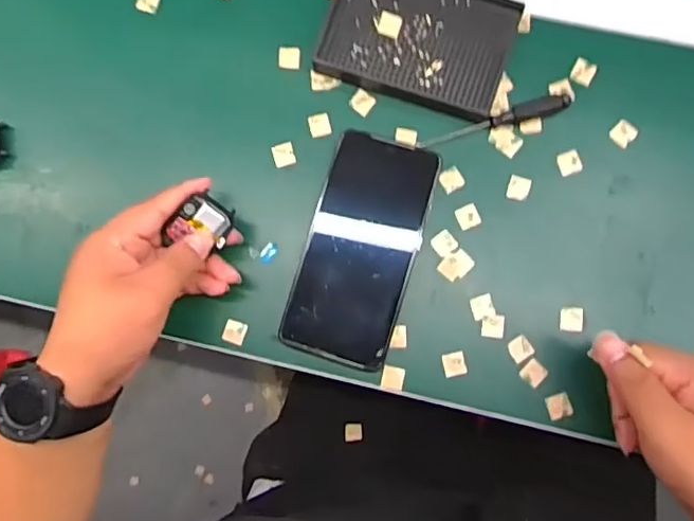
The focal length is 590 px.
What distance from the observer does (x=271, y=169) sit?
1.479 ft

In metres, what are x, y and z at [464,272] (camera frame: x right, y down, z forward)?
(0.086, 0.009, 0.428)

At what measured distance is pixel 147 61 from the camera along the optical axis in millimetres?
467

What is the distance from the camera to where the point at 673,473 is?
0.328 m

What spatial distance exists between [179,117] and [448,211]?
0.726 feet

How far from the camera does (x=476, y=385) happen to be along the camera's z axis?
42.1 cm

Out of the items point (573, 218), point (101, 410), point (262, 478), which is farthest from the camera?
point (262, 478)

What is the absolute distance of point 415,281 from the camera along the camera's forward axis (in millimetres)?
427

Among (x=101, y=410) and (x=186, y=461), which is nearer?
(x=101, y=410)

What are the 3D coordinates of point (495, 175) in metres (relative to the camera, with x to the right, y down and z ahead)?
(0.111, -0.063, 0.435)

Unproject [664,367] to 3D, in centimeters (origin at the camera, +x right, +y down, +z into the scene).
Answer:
(18.9, 6.4, 34.8)

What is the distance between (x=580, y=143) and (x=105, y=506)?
1.072 metres

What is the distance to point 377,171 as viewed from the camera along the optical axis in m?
0.430

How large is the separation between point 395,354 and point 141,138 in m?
0.256

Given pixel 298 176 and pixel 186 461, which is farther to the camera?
pixel 186 461

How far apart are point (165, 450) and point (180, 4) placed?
36.03 inches

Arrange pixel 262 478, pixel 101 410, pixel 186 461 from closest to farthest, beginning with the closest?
pixel 101 410 < pixel 262 478 < pixel 186 461

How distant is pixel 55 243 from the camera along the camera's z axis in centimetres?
45.6

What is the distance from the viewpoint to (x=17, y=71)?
47.7cm

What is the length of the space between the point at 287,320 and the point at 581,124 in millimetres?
260

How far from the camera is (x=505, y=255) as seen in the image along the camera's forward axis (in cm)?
43.5

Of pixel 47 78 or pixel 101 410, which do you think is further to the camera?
pixel 47 78

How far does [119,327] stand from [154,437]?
0.886 m
